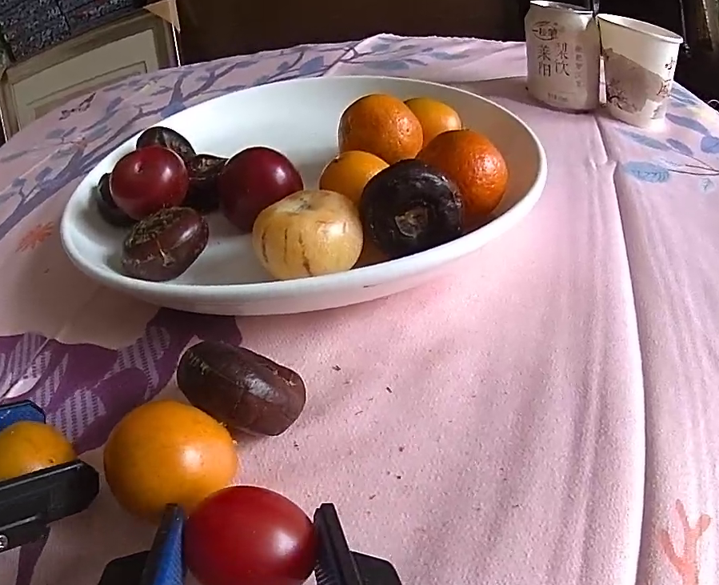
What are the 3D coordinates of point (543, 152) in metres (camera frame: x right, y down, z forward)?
(0.093, -0.072, 0.227)

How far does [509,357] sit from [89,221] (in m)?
0.219

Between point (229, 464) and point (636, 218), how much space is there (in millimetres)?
239

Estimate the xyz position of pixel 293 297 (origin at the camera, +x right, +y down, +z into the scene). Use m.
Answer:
(-0.021, 0.002, 0.160)

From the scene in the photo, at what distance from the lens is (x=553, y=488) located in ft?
0.431

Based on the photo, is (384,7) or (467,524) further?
(384,7)

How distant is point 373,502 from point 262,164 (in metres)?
0.156

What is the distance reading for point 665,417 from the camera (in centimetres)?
14.5

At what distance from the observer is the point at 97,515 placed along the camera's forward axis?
13.2 centimetres

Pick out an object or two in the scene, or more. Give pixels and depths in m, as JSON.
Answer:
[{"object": "bowl", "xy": [510, 204], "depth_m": 0.202}, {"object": "tomato", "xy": [250, 541], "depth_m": 0.094}]

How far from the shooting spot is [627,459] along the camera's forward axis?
0.135 meters

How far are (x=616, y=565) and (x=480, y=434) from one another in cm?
6.1

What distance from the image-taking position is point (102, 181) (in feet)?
0.827

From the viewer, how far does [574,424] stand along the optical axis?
0.148m

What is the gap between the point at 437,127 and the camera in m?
0.268

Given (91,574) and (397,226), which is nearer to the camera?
(91,574)

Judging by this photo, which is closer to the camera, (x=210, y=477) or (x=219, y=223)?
(x=210, y=477)

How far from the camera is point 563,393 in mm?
159
